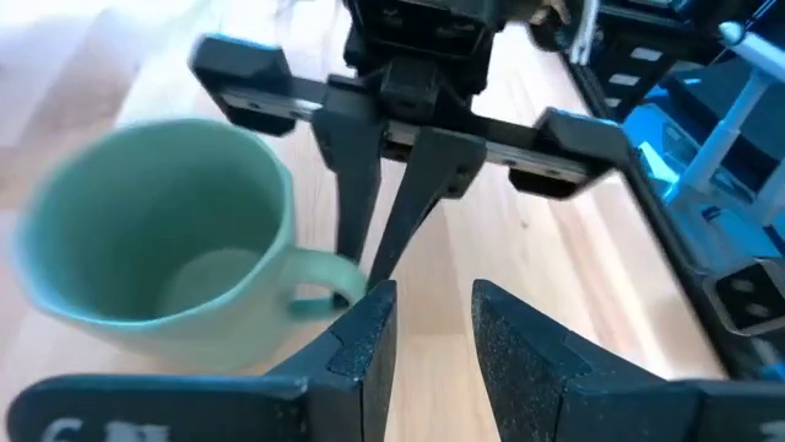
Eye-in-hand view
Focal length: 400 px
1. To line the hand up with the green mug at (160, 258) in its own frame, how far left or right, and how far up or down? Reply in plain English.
The alignment correction needed for the green mug at (160, 258) in the gripper's own frame is 12.2 centimetres left and 2.3 centimetres down.
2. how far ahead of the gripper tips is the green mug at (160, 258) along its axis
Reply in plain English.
Only counting the approach direction, the green mug is forward of the fingertip plane by 7.3 centimetres.
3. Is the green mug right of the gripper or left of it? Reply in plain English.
To grasp the green mug, the jaws have to slide left.
